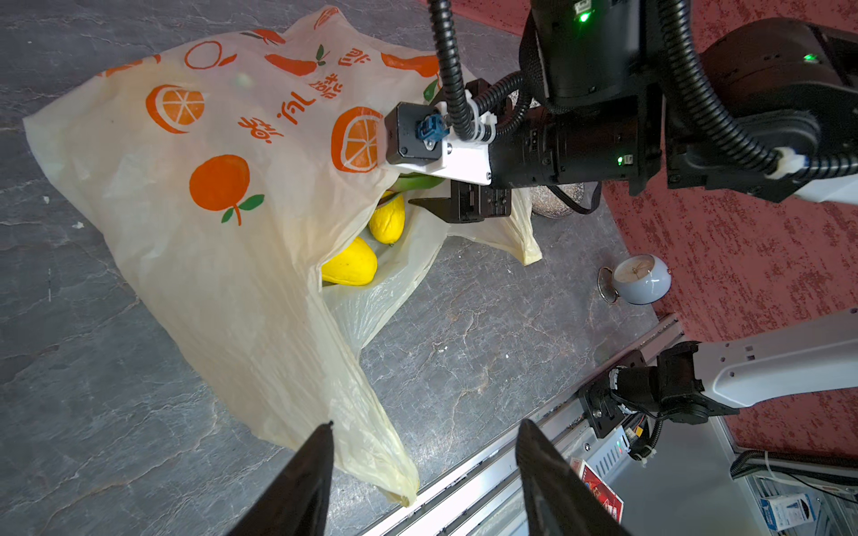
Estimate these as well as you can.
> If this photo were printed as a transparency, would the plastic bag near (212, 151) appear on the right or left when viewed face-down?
Right.
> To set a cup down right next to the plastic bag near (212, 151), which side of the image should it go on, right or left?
Left.
